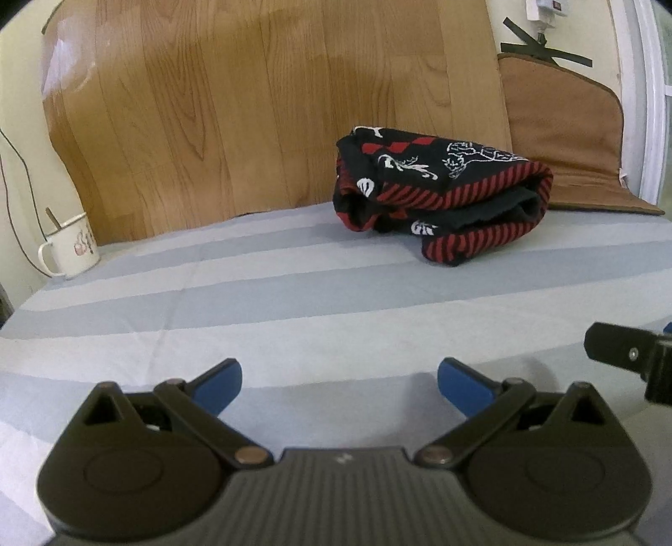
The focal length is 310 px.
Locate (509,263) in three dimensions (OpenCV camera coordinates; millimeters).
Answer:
(156, -27, 268)

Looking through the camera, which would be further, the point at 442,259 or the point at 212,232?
the point at 212,232

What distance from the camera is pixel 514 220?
0.817 ft

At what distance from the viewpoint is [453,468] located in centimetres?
5.7

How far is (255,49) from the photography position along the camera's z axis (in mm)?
329

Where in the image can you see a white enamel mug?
(69, 252)

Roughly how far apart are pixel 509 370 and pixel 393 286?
0.120m

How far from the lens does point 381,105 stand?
39.5cm

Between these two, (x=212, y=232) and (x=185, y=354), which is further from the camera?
(x=212, y=232)

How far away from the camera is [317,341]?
0.216m

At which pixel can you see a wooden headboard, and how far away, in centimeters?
[273,105], 38.5 centimeters

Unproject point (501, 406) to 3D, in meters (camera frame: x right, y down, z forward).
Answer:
(0.044, 0.032, 0.077)

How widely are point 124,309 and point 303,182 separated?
30.8cm

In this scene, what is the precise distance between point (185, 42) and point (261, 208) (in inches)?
11.77

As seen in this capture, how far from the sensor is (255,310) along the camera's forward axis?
25.3cm

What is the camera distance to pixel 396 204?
25.7 centimetres

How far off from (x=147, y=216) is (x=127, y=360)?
34.3cm

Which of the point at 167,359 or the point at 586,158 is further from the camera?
the point at 586,158

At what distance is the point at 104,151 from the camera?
375mm

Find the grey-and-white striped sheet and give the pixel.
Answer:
[294, 303]
